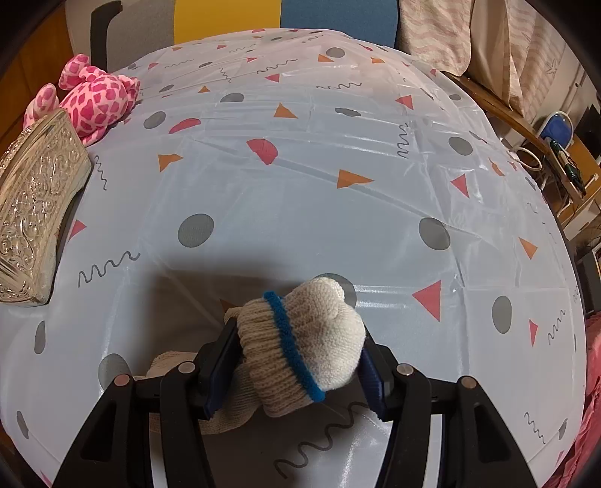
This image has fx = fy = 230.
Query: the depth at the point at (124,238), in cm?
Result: 14.1
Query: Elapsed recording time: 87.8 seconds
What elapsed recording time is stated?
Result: The stated elapsed recording time is 87.8 seconds.
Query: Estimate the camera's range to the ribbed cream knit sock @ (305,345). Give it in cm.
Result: 8.3
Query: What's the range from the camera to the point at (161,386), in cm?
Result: 6.2
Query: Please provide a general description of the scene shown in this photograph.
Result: A black two-fingered gripper is positioned over a table covered with a pale, glossy cloth patterned with dots, triangles and squiggles. A cream knitted item with a blue stripe lies between its fingers. An ornate woven-looking container and a pink patterned plush object rest at the left side of the table.
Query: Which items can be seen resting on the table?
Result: A cream knitted item, an ornate container and a pink plush object.
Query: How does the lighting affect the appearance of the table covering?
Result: The light produces visible glare and reflections on its glossy surface.
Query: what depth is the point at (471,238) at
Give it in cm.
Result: 15.7
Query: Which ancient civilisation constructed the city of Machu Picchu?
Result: Machu Picchu was constructed by the Inca civilisation.
